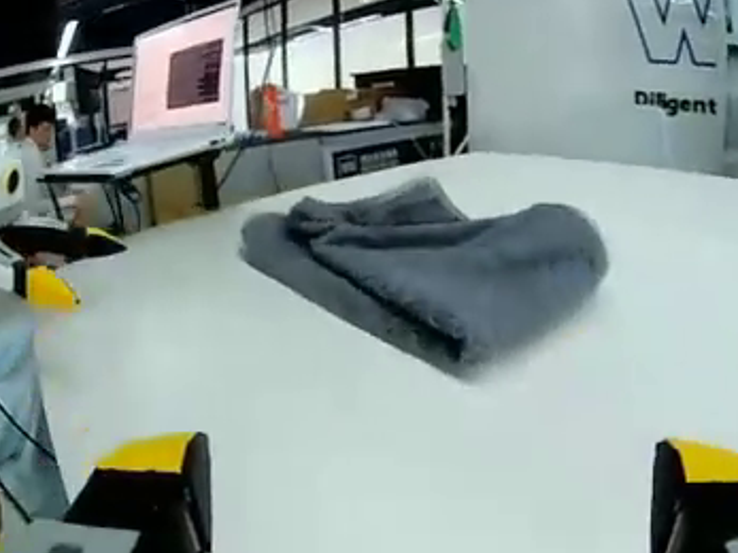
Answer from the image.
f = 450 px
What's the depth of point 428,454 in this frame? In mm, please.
218
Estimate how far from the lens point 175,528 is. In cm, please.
7.2
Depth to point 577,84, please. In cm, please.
226.6
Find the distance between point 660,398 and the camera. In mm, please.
219
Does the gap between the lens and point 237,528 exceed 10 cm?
Yes.
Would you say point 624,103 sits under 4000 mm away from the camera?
Yes.
